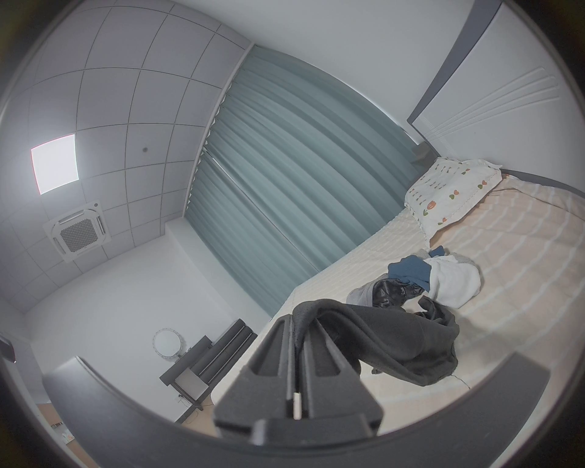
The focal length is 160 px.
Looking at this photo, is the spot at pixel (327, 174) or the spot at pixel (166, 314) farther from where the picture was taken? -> the spot at pixel (166, 314)
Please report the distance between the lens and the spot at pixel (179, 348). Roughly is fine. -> Looks like 1.9 meters.
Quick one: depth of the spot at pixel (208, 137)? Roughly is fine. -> Close to 2.0 meters.
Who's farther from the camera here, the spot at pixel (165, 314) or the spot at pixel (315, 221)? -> Probably the spot at pixel (165, 314).
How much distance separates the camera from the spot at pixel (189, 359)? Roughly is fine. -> I'd estimate 1.7 meters.
